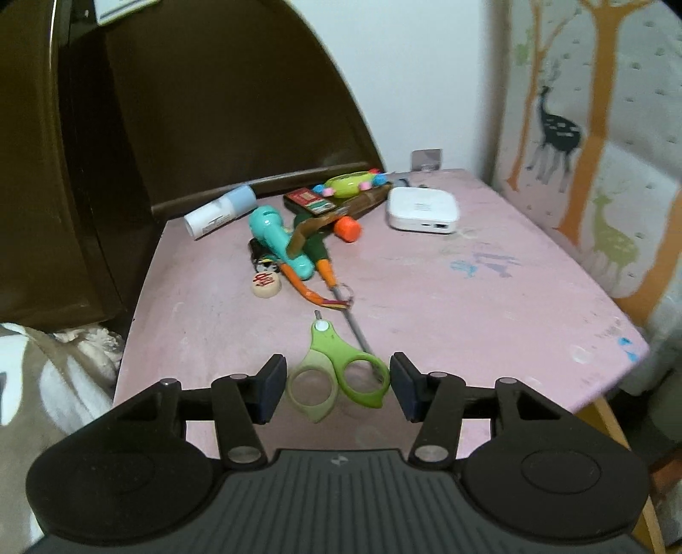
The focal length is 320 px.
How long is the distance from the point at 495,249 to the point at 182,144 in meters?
0.39

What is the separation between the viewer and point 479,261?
11.58 inches

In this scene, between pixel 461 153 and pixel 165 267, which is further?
pixel 461 153

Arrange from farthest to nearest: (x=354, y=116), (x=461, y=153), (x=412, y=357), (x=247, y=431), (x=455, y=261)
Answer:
(x=461, y=153)
(x=354, y=116)
(x=455, y=261)
(x=412, y=357)
(x=247, y=431)

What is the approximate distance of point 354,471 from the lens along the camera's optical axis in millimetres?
55

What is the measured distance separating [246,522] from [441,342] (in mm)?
209

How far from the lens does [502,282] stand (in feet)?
0.89

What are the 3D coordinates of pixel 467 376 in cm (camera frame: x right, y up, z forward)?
(9.1, -6.4, 20.4)

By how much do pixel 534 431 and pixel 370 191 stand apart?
33.1cm

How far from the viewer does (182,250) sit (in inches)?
13.44

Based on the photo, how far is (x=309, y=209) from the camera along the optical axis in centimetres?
34.3

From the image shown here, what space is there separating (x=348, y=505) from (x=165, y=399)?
61mm

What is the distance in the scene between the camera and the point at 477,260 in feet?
0.97

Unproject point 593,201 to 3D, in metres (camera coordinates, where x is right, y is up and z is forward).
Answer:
(0.260, 0.085, 0.238)

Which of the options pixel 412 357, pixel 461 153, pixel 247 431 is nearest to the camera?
pixel 247 431

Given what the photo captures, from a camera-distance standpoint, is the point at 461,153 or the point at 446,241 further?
the point at 461,153

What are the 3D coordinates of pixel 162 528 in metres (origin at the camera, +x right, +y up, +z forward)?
(-0.029, -0.040, 0.035)

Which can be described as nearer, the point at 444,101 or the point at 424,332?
the point at 424,332

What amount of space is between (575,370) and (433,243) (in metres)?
0.19

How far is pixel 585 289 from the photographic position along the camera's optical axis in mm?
253

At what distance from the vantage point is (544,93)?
0.26 m

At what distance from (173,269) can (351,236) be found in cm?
19.7

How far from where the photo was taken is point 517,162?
14.03 inches
